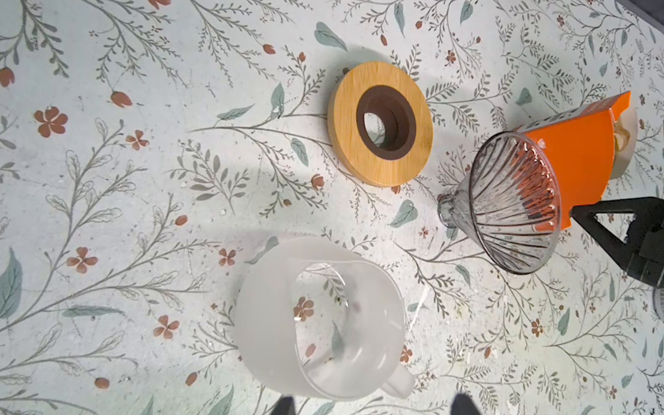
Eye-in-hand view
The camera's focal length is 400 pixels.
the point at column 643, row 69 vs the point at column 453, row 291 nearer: The point at column 453, row 291
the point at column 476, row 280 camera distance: 400 mm
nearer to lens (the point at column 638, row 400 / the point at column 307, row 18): The point at column 307, row 18
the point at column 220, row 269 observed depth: 295 mm
